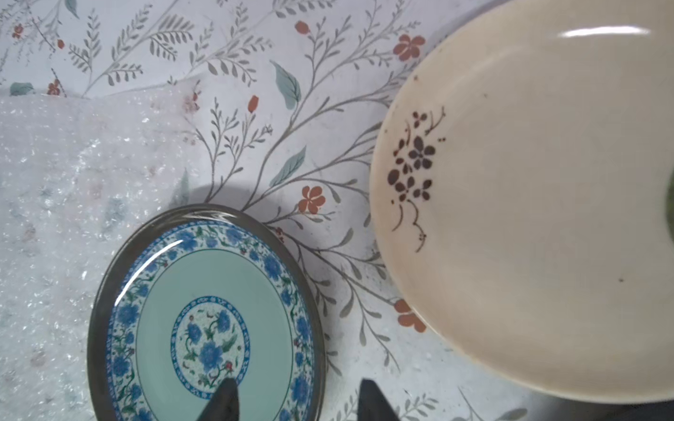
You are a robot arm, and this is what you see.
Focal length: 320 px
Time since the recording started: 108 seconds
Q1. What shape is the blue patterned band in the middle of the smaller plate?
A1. It is a circular ring.

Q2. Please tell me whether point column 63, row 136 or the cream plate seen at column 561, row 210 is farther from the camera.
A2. Point column 63, row 136.

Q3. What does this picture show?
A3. Two decorated dishes, a cream one and a pale green one with blue flowers, lie on a floral cloth beside some bubble wrap, with gripper tips at the bottom edge.

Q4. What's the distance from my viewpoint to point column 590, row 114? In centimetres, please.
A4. About 15.4 cm.

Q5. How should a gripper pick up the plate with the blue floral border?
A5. Grip it gently but securely by its rim and keep it level, since it could break if dropped.

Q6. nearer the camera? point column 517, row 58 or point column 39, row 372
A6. Point column 517, row 58.

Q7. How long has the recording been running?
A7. It has been running for 108 seconds.

